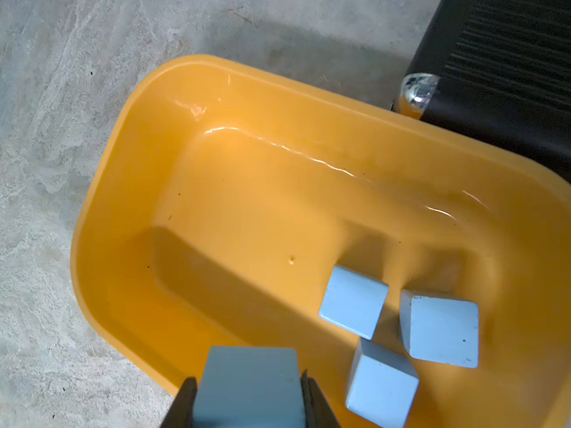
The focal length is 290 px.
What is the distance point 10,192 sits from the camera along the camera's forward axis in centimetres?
26.6

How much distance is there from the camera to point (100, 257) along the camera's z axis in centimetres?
18.1

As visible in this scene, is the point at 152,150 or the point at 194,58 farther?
the point at 152,150

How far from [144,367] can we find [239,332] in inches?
2.80

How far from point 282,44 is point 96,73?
0.18 m

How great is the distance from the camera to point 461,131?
0.14 metres

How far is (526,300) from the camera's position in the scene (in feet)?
0.51

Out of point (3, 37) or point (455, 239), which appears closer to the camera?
point (455, 239)

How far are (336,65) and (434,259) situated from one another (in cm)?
13.7

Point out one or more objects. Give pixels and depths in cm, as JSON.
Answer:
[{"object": "yellow plastic tub", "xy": [135, 157], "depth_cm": 18.8}]

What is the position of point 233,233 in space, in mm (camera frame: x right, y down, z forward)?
(-40, 13, 215)

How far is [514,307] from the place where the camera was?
0.16 m

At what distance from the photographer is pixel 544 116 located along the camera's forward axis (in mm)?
133

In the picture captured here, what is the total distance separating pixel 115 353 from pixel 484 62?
0.965ft

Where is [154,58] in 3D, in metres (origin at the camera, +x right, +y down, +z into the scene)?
(-0.117, -0.127, 0.251)

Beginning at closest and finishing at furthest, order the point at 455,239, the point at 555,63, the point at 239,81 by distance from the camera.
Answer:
the point at 555,63 < the point at 239,81 < the point at 455,239

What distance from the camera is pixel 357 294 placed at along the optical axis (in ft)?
0.55

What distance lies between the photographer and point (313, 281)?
20.2 cm
